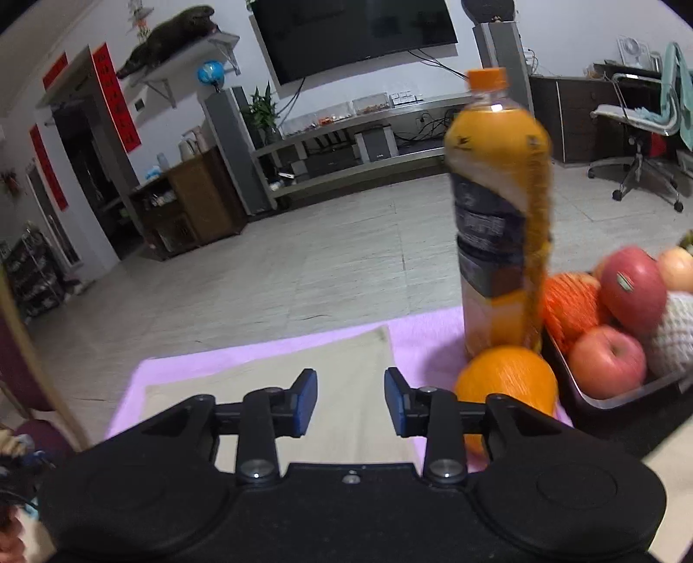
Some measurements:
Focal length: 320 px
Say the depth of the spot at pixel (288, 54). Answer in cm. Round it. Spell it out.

one hundred sixty-nine centimetres

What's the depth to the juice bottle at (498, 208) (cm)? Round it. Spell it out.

twenty-three centimetres

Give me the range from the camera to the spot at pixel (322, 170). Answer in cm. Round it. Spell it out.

two hundred seven centimetres

